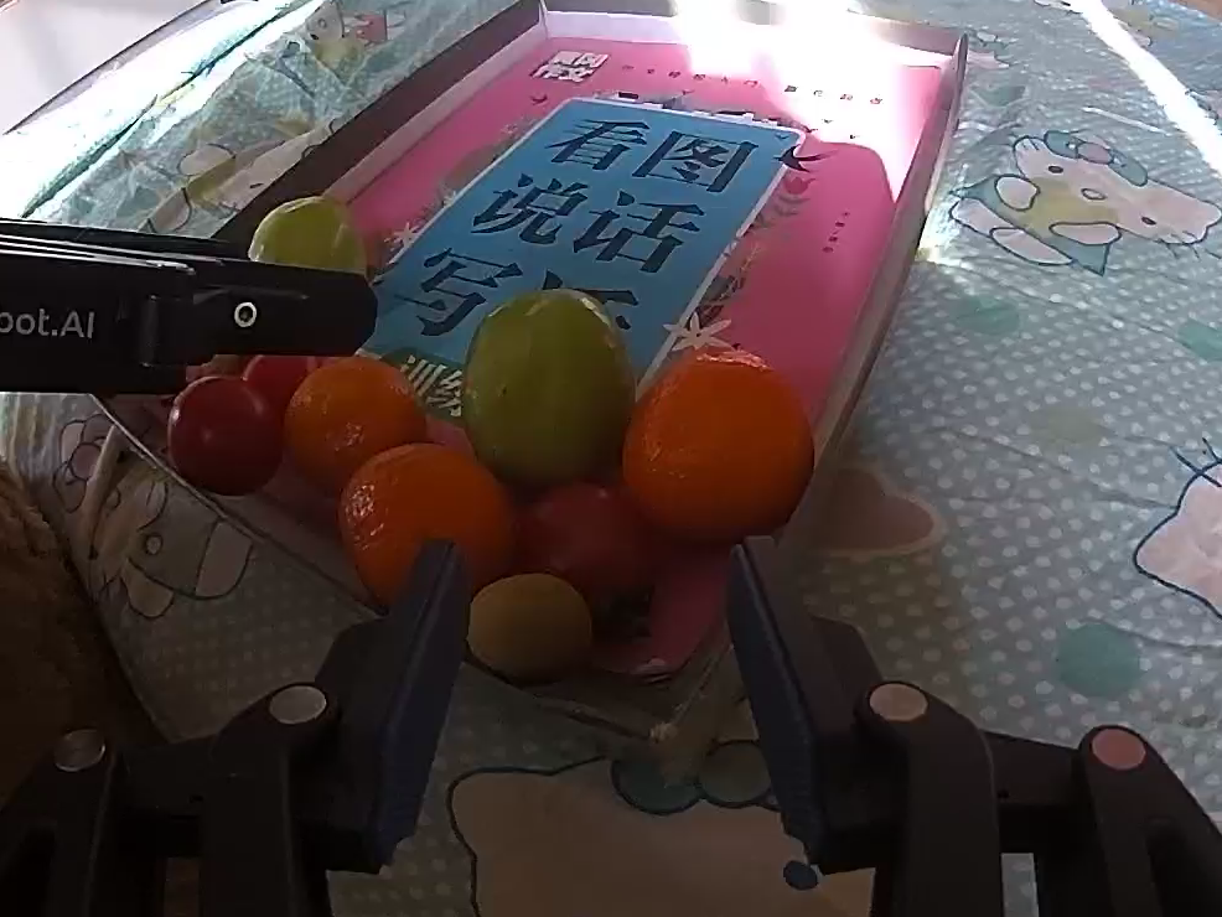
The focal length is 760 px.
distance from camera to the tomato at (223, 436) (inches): 6.8
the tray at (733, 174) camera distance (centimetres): 27.4
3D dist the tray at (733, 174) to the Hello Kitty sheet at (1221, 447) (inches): 7.6
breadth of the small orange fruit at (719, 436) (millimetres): 39
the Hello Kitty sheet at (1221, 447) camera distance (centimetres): 16.4
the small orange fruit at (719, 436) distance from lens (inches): 6.0
